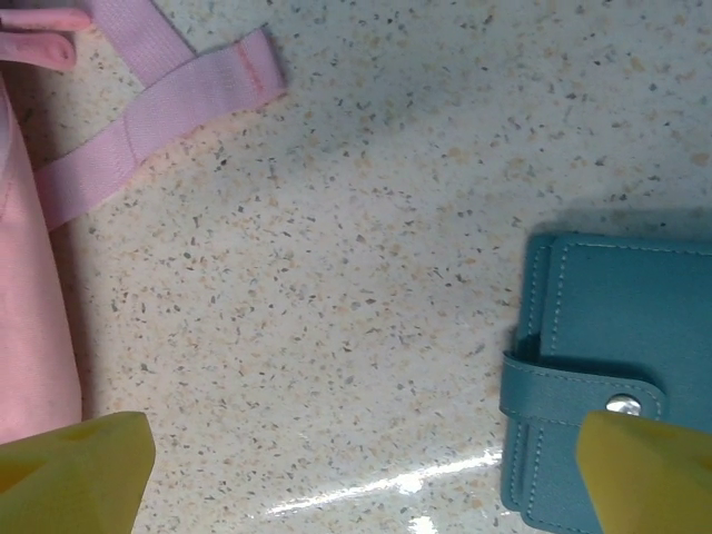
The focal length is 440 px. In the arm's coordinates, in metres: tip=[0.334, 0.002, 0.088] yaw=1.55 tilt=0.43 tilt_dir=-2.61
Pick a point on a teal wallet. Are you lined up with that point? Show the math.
Teal wallet: pixel (622, 356)
Where the gripper would land: (410, 341)
Gap right in the picture ~ 0.070 m
Gap up in the picture ~ 0.002 m
Picture right, in the arm's axes = (cos(yaw), sin(yaw)) = (cos(1.55), sin(1.55)) = (0.021, 1.000)
Picture up, in the arm's axes = (-sin(yaw), cos(yaw)) = (-1.000, 0.021)
Move = gap right * picture right + gap up * picture up = 0.070 * (0.021, 1.000) + 0.002 * (-1.000, 0.021) = (-0.001, 0.070) m
Goal = tip + move = (0.334, 0.002) + (-0.001, 0.070) = (0.333, 0.072) m
Distance to move = sqrt((-0.001)**2 + 0.070**2) = 0.070 m
Lined up (within 0.02 m)? 0.070 >= 0.02, so no
